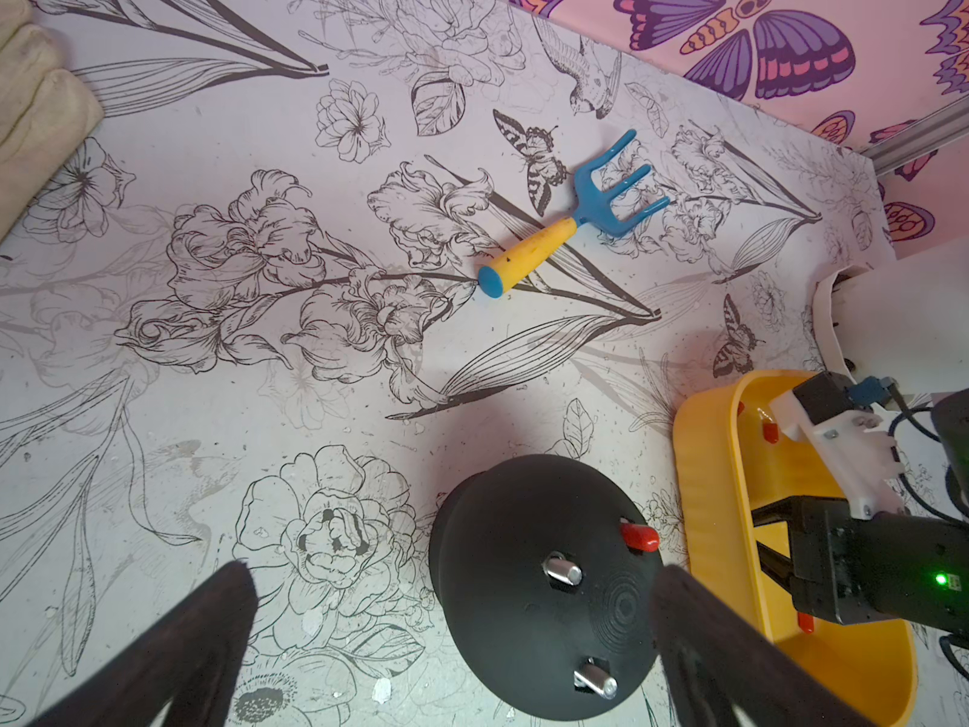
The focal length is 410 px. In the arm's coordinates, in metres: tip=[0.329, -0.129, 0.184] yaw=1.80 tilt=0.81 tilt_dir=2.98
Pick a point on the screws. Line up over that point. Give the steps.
Screws: pixel (563, 569)
Where the gripper would land: (349, 519)
Error right in the picture ≈ 0.073 m
Error up in the picture ≈ -0.013 m
Picture right, in the arm's axes = (cos(yaw), sin(yaw)) = (cos(1.80), sin(1.80)) = (-0.227, 0.974)
Picture up, in the arm's axes = (-sin(yaw), cos(yaw)) = (-0.974, -0.227)
Move = error right × picture right + error up × picture up = 0.073 × (-0.227, 0.974) + (-0.013) × (-0.974, -0.227) = (-0.004, 0.074) m
Target = tip + move = (0.329, -0.129) + (-0.004, 0.074) = (0.325, -0.055) m
Distance to move = √((-0.004)² + 0.074²) = 0.074 m
Lined up before the move (within 0.02 m)? 0.074 ≥ 0.02, so no
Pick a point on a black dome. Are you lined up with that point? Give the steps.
Black dome: pixel (522, 617)
Where the gripper would land: (349, 519)
Error right in the picture ≈ 0.059 m
Error up in the picture ≈ -0.031 m
Picture right, in the arm's axes = (cos(yaw), sin(yaw)) = (cos(1.80), sin(1.80)) = (-0.227, 0.974)
Picture up, in the arm's axes = (-sin(yaw), cos(yaw)) = (-0.974, -0.227)
Move = error right × picture right + error up × picture up = 0.059 × (-0.227, 0.974) + (-0.031) × (-0.974, -0.227) = (0.017, 0.065) m
Target = tip + move = (0.329, -0.129) + (0.017, 0.065) = (0.346, -0.064) m
Distance to move = √(0.017² + 0.065²) = 0.067 m
Lined up (within 0.02 m)? 0.067 ≥ 0.02, so no
